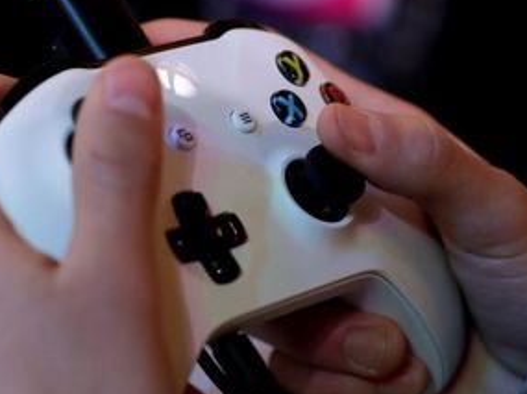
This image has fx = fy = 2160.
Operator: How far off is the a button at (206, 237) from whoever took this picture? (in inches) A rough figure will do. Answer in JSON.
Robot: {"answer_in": 23}
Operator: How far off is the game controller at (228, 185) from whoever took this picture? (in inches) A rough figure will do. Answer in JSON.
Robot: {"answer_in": 23}
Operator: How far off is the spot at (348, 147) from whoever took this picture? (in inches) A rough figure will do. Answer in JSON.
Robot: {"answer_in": 24}
